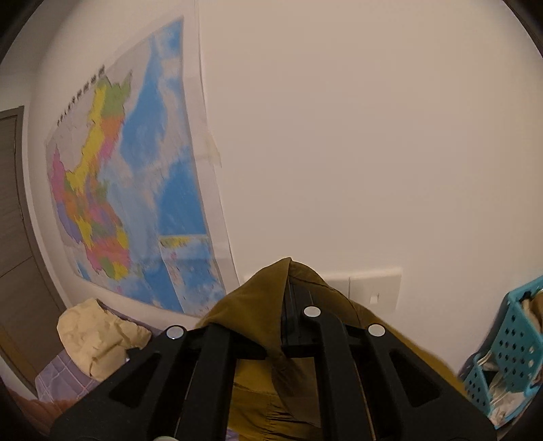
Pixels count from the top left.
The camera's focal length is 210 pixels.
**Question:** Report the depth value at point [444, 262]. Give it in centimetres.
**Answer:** 22.7 centimeters

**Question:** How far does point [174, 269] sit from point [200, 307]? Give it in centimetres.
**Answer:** 9.0 centimeters

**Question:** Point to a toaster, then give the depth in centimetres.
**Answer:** I can't see the toaster here.

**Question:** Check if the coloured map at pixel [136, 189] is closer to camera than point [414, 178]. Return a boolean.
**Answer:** false

